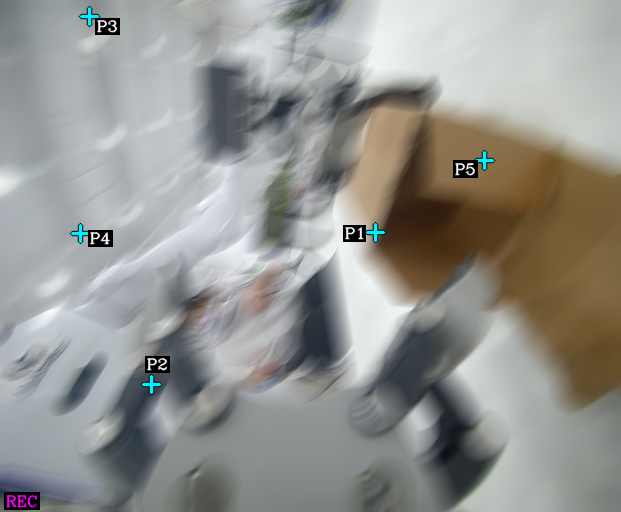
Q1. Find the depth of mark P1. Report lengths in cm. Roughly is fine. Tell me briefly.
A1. 14 cm or so.

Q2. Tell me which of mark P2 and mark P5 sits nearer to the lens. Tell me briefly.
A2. Mark P2, it seems.

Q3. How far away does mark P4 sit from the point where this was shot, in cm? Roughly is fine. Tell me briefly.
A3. Looks like 385 cm.

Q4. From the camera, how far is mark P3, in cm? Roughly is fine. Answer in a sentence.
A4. It's 314 cm away.

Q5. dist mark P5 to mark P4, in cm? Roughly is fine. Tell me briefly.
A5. 560 cm

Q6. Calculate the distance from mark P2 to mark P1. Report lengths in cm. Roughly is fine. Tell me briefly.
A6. About 13 cm.

